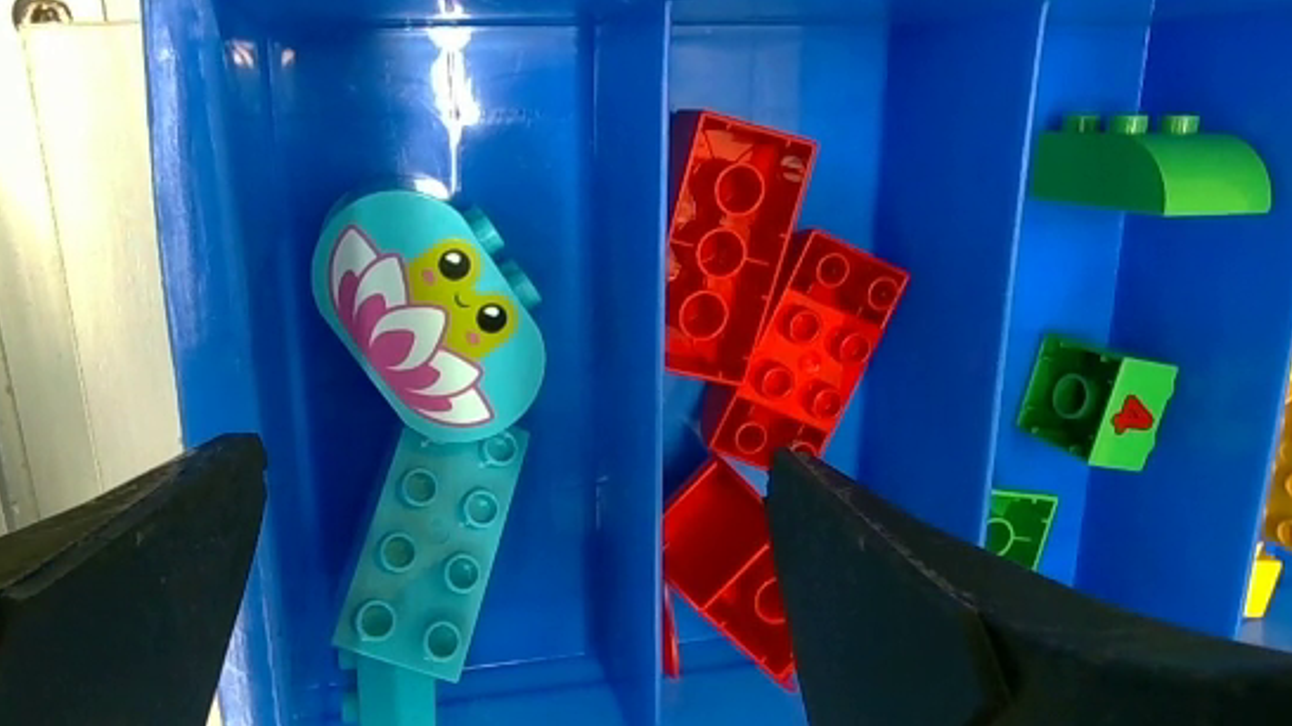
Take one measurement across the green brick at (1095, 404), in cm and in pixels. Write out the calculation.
True size ≈ 3.0 cm
Edge pixels: (1078, 455), (1112, 354)
Apparent size = √((1112 - 1078)² + (455 - 354)²) = 107 px
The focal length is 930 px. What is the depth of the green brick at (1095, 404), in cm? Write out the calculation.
Distance = focal length × true size / apparent size = 930 × 3.0 / 107 = 26.1 cm
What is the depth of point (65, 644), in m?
0.091
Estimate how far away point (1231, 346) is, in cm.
24.3
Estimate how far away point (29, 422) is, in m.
0.241
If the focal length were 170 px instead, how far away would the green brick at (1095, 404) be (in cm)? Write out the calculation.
Distance = focal length × true size / apparent size = 170 × 3.0 / 107 = 4.8 cm
